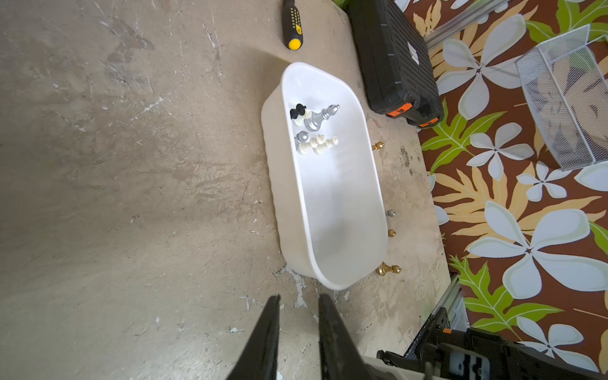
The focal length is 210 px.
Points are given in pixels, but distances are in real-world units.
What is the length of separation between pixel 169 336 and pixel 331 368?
168 millimetres

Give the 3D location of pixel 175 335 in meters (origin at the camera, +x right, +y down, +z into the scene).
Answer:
(-0.103, 0.114, 0.174)

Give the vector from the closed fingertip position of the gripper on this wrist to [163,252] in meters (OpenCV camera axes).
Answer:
(-0.116, 0.001, 0.084)

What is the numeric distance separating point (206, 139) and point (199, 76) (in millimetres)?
67

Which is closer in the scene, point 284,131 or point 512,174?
point 284,131

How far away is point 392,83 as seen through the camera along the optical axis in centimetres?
44.6

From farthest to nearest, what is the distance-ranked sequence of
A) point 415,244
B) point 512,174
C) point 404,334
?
point 512,174 > point 415,244 > point 404,334

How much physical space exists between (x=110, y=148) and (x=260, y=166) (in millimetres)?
138

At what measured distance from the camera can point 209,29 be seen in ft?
0.82

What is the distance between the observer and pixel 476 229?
675mm

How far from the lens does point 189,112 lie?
0.21m

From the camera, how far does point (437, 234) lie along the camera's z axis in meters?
0.65

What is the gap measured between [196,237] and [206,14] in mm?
241

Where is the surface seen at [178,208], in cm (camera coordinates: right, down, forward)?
(-11.1, 1.9, 19.3)

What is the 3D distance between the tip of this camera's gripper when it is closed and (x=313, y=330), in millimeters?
212

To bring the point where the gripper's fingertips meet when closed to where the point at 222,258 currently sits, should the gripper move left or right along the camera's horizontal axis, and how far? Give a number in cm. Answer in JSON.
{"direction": "left", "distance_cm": 7.8}

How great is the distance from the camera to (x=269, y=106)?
9.78 inches

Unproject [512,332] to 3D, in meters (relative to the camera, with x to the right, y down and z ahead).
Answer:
(0.621, 0.404, 0.626)

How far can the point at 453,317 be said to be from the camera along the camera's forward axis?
1.992 feet

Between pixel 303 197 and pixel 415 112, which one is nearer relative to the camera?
pixel 303 197

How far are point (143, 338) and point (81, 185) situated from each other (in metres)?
0.12

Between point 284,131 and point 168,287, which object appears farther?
point 284,131

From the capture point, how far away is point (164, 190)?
0.19 meters

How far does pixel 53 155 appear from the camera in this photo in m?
0.15

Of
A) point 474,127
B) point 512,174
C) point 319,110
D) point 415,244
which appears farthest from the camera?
point 474,127

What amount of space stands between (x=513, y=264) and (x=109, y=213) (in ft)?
2.98

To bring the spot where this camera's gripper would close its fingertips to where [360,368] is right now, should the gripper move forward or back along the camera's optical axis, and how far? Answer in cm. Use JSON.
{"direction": "back", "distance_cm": 3.6}
